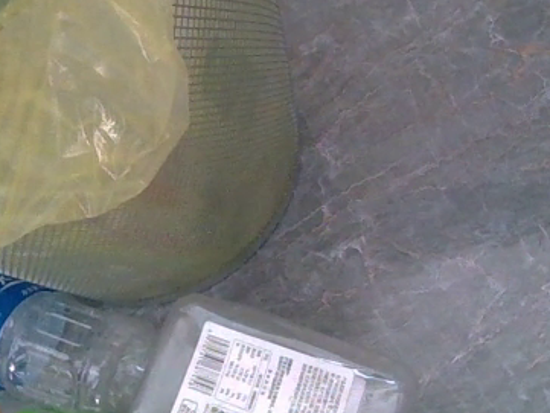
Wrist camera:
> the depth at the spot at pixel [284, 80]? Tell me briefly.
Roughly 32.6 centimetres from the viewpoint.
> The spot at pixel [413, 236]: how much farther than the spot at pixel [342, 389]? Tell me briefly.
About 7.3 centimetres further away.
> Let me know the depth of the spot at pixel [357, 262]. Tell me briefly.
37.0 centimetres from the camera.
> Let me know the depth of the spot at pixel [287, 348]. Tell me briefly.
30.7 centimetres.
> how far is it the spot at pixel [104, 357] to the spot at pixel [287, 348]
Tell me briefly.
Approximately 10.3 centimetres.
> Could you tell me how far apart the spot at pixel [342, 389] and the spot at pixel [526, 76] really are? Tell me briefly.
Roughly 24.2 centimetres.
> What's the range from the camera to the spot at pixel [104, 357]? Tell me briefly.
Close to 32.9 centimetres.
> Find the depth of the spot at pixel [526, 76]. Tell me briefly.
About 39.0 centimetres from the camera.
